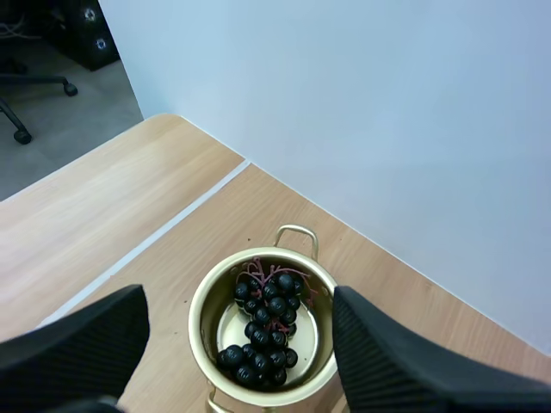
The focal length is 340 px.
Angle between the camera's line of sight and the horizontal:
53°
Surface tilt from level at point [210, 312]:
77°
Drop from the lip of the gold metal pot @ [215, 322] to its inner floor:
2.6 in
